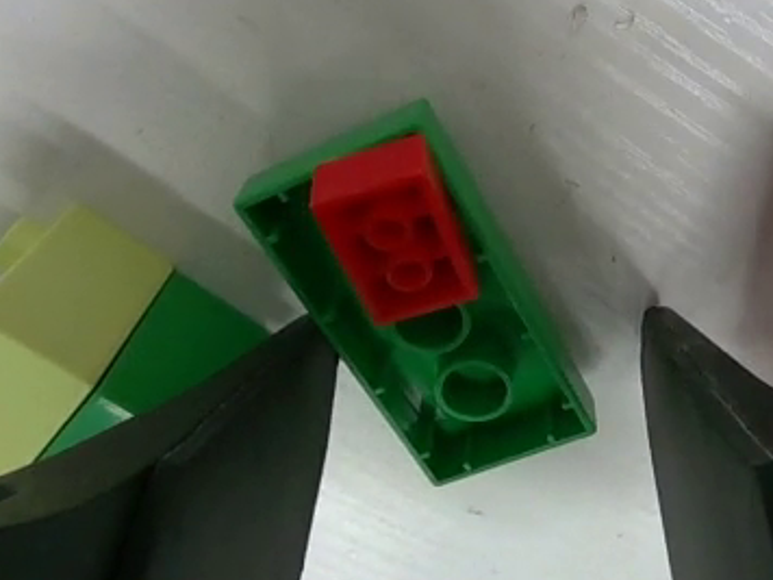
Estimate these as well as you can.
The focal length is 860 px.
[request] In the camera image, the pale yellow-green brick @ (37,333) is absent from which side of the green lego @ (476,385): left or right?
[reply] Right
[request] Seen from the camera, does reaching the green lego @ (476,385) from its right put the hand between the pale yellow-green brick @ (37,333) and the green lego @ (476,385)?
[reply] No
